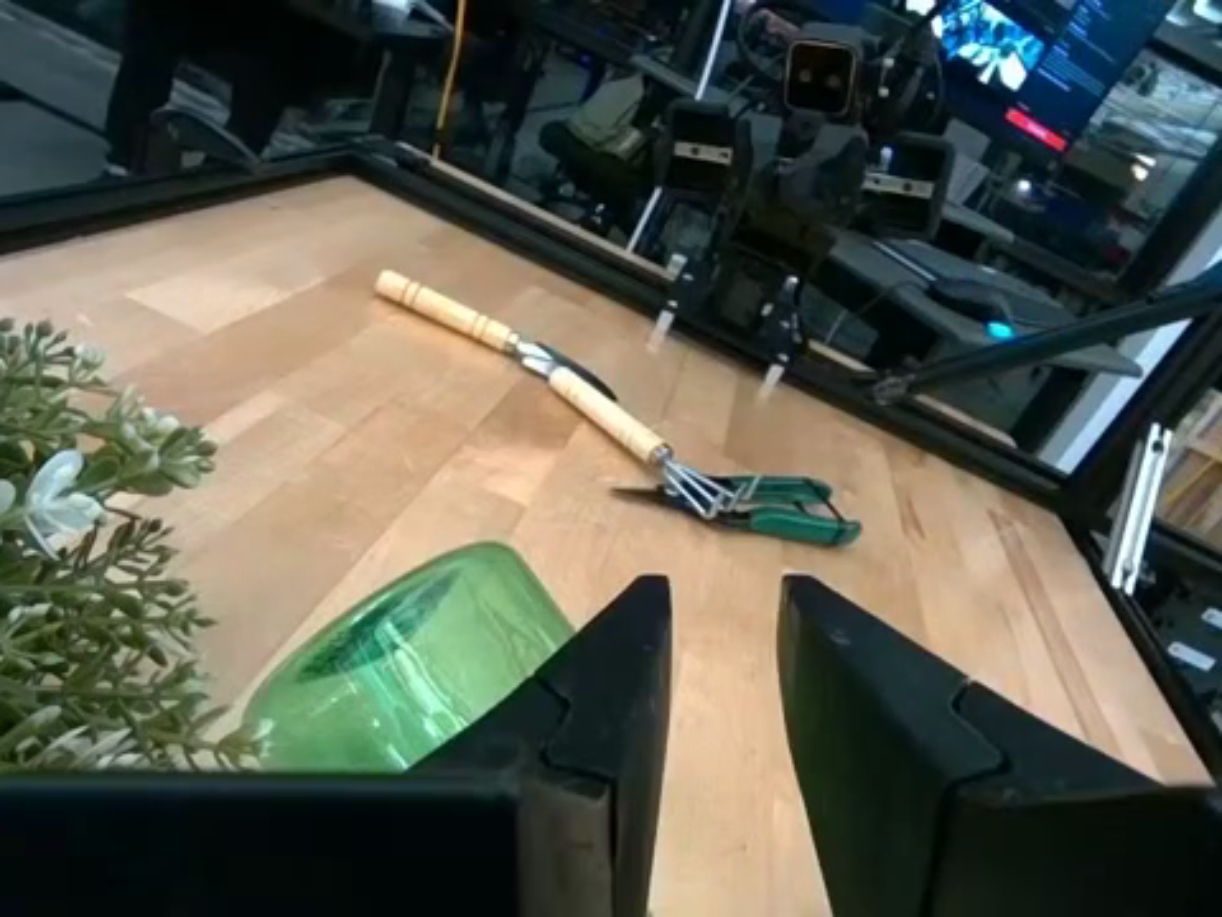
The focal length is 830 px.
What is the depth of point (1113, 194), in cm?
358.0
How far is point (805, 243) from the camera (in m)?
0.690
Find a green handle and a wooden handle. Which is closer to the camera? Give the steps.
Green handle: at (785, 523), depth ≈ 49.7 cm
Wooden handle: at (423, 301), depth ≈ 55.0 cm
Compare the depths: 49.7 < 55.0
Answer: green handle
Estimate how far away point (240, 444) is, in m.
0.369
